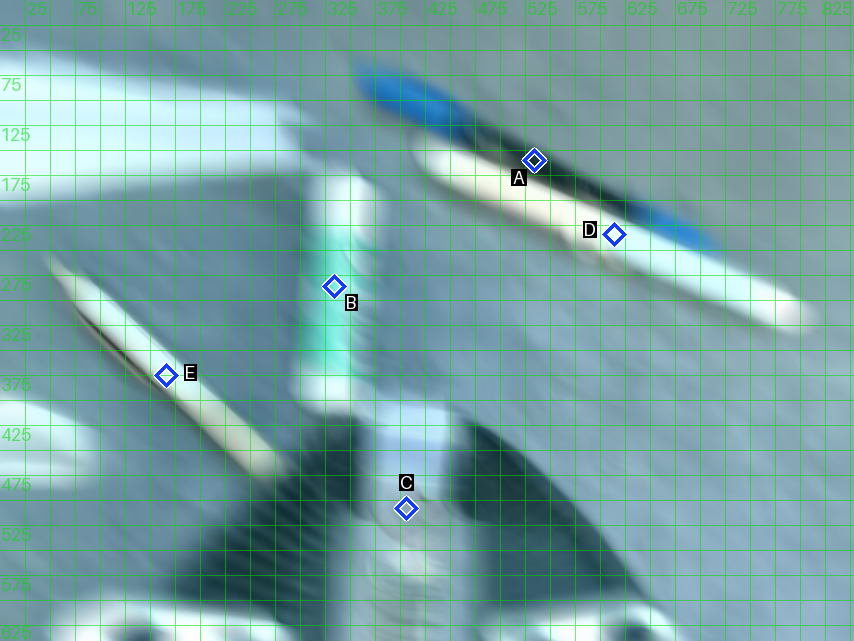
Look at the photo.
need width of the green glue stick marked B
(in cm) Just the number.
2.0

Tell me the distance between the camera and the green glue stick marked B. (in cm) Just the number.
20.3

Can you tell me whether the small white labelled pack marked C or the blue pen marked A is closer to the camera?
small white labelled pack

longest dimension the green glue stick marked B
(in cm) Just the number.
8.3

